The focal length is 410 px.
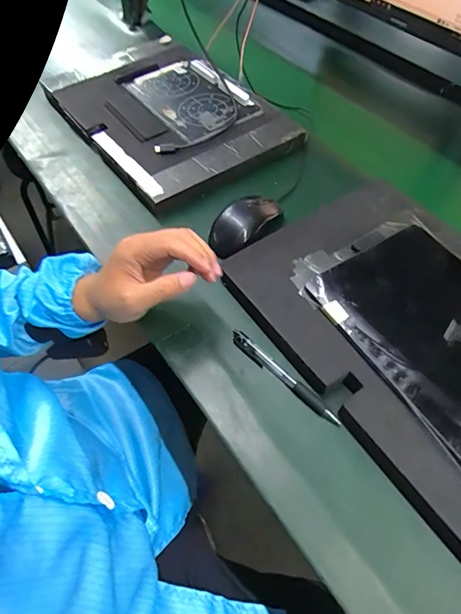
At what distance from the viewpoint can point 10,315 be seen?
1.383ft

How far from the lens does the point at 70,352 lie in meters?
0.489

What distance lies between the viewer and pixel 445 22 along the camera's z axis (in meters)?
0.671

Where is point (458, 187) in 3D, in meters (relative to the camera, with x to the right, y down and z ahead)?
(0.355, -0.186, 0.635)

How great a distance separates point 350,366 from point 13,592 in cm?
30.8

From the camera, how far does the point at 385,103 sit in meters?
0.785

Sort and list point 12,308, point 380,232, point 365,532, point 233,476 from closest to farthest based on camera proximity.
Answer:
1. point 365,532
2. point 12,308
3. point 380,232
4. point 233,476

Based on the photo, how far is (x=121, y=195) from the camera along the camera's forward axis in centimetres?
56.3

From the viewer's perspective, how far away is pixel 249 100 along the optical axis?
2.009 ft

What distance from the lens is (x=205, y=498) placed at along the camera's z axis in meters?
1.036

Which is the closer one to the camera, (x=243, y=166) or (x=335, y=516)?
(x=335, y=516)

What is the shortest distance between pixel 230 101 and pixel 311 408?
1.557 feet

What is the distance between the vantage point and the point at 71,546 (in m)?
0.305

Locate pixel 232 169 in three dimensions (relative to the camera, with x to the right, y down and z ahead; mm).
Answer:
(2, -187, 554)

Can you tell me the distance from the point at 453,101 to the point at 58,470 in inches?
32.15

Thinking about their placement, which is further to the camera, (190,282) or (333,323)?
(333,323)

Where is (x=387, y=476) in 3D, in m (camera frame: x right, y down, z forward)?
(0.137, 0.148, 0.356)

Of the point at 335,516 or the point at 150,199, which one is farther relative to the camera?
the point at 150,199

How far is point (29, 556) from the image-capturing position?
274mm

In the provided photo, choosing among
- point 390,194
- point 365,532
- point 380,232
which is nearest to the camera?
point 365,532

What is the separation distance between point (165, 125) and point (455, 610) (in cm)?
63.5

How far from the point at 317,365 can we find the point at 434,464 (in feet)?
0.410

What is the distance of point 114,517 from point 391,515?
0.249 meters
